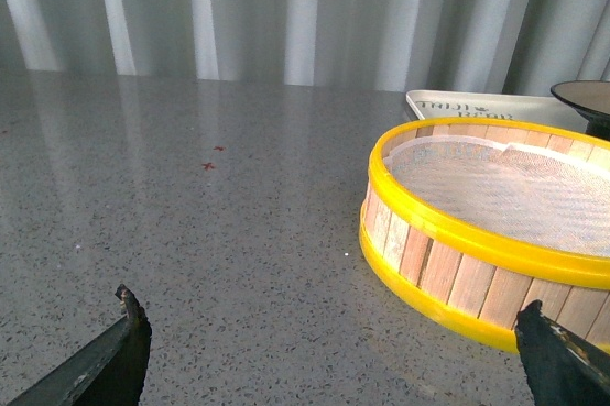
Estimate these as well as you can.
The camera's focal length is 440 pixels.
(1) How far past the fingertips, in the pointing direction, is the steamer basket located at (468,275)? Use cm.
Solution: Around 11.6 cm
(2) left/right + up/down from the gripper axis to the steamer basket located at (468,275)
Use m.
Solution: Right 0.088 m, down 0.070 m
